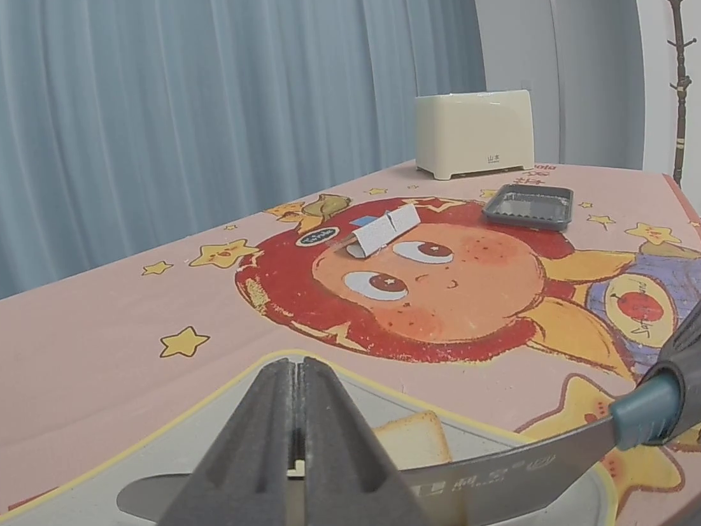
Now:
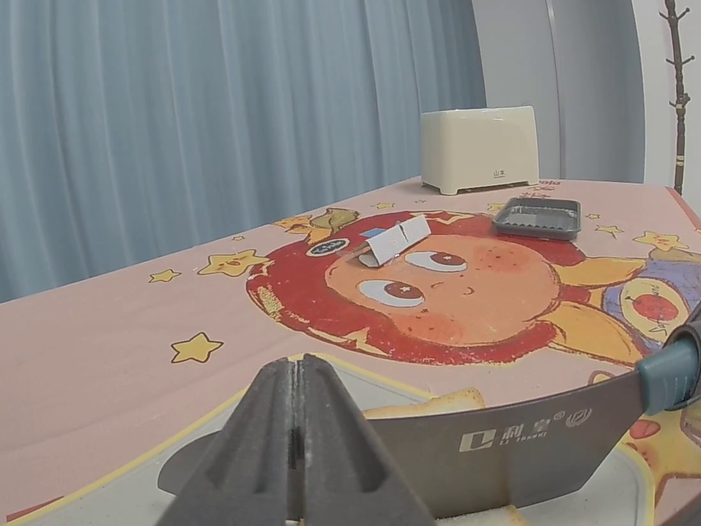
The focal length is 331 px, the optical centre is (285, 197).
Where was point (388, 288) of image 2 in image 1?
[372, 281]
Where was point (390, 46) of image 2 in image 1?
[387, 26]
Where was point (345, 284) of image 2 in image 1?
[331, 276]
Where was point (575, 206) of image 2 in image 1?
[568, 194]
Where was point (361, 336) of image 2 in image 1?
[342, 330]
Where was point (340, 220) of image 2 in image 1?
[332, 207]
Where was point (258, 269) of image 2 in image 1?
[247, 260]
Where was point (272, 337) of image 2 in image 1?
[257, 331]
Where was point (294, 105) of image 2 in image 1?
[289, 88]
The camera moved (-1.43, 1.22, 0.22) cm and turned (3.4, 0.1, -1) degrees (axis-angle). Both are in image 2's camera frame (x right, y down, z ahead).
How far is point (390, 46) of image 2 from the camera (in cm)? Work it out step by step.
Match in image 1: (387, 26)
Lens distortion: too large to triangulate
Depth ≈ 152.8 cm
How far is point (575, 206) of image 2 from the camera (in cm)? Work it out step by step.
Match in image 1: (568, 194)
Lens distortion: too large to triangulate
Depth ≈ 38.2 cm
